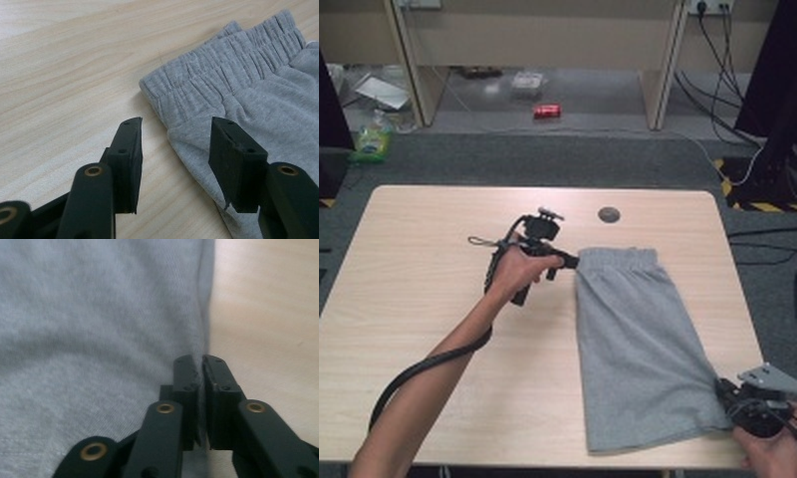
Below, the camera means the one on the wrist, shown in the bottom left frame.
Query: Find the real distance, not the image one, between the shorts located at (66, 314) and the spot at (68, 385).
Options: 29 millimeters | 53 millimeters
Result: 53 millimeters
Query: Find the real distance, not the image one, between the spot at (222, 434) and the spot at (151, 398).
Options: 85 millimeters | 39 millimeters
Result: 39 millimeters
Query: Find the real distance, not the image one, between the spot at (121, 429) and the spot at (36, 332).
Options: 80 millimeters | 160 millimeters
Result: 80 millimeters
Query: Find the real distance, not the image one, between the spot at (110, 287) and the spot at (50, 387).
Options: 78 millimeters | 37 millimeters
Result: 78 millimeters
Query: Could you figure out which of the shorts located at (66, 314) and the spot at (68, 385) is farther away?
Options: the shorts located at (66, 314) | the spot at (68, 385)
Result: the shorts located at (66, 314)
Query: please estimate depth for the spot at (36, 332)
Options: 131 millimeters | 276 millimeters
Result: 131 millimeters
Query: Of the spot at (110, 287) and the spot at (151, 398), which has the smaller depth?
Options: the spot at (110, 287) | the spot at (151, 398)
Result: the spot at (151, 398)
